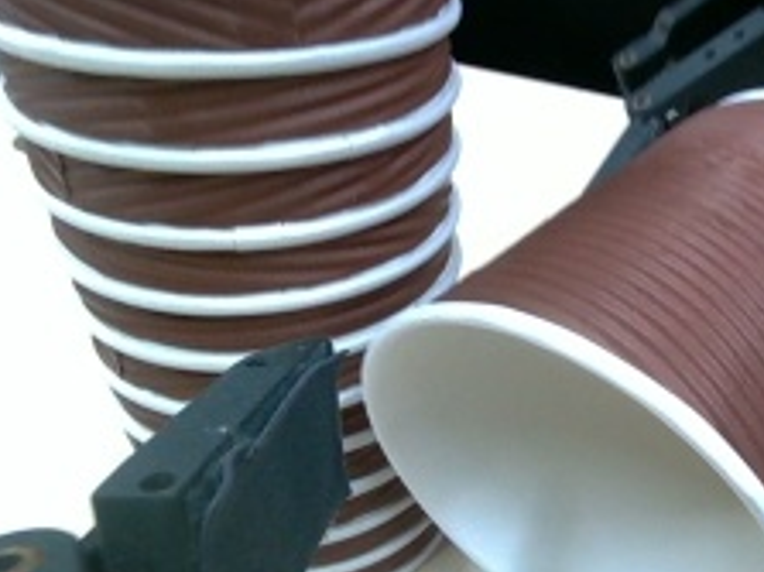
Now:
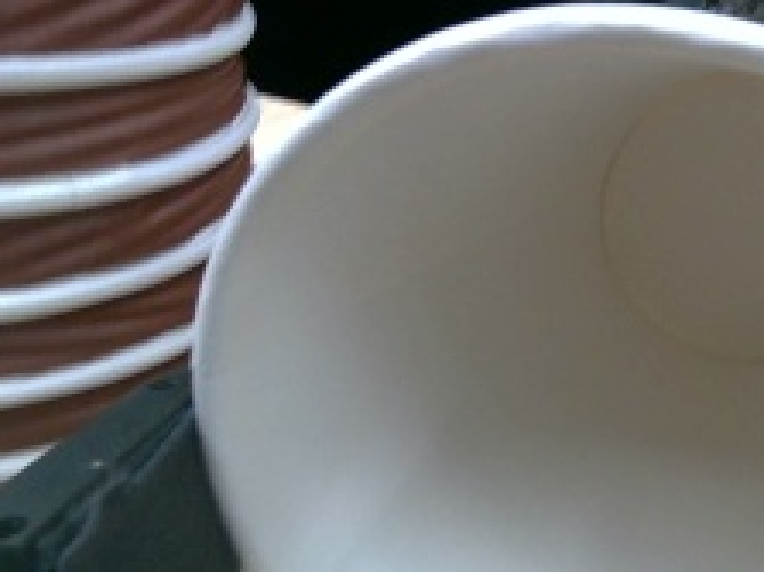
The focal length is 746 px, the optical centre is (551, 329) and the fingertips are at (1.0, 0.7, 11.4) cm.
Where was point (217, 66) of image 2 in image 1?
[437, 45]
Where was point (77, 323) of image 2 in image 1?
[342, 247]
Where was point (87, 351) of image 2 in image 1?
[345, 270]
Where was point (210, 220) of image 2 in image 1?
[427, 170]
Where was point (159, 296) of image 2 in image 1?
[392, 228]
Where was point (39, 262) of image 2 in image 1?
[320, 199]
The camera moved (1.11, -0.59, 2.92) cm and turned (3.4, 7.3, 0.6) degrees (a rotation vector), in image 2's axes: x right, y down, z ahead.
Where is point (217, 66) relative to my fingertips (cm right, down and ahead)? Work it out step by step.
Match in image 1: (437, 45)
Lens distortion: small
Corrected for the turn = (437, 45) rotated by (-3.4, -7.3, -0.6) degrees = (338, 89)
Parallax in x = 338 − 217 = 121 px
Pixels from centre = 338 − 551 = -213 px
Depth = (focal length × move right − pixels from centre × move ahead) ÷ parallax = (746 × 1.11 − (-213) × 2.92) ÷ 121 = (828.06 − (-621.96)) ÷ 121 = 1450.02 ÷ 121 = 12.0 cm
Right of the camera = (x − centre x) × depth ÷ focal length = (217 − 551) × 12.0 ÷ 746 = -5.4 cm
Down from the camera = (y − centre y) × depth ÷ focal length = (66 − 329) × 12.0 ÷ 746 = -4.2 cm
Offset = (right, down, depth) − fingertips = (-5.4, -4.2, 12.0) − (1.0, 0.7, 11.4) = (-6.4, -4.9, 0.6) cm
Between the fingers? no
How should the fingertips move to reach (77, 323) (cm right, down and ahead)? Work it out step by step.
Match in image 1: (342, 247)
Lens distortion: small
Corrected for the turn = (342, 247) rotated by (-3.4, -7.3, -0.6) degrees = (236, 292)
Parallax in x = 236 − 77 = 159 px
Pixels from centre = 236 − 551 = -315 px
Depth = (focal length × move right − pixels from centre × move ahead) ÷ parallax = (746 × 1.11 − (-315) × 2.92) ÷ 159 = (828.06 − (-919.8)) ÷ 159 = 1747.86 ÷ 159 = 11.0 cm
Right of the camera = (x − centre x) × depth ÷ focal length = (77 − 551) × 11.0 ÷ 746 = -7.0 cm
Down from the camera = (y − centre y) × depth ÷ focal length = (323 − 329) × 11.0 ÷ 746 = -0.1 cm
Offset = (right, down, depth) − fingertips = (-7.0, -0.1, 11.0) − (1.0, 0.7, 11.4) = (-8.0, -0.8, -0.4) cm
Between the fingers? no
